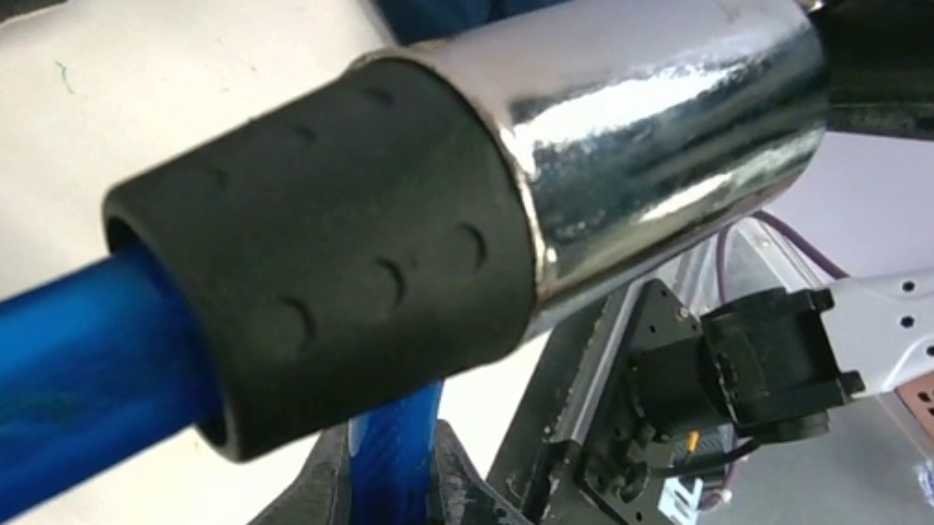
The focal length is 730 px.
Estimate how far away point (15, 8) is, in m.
0.296
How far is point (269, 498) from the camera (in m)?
0.344
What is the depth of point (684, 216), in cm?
7.8
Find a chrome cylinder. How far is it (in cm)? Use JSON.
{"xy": [653, 114], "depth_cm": 7.3}
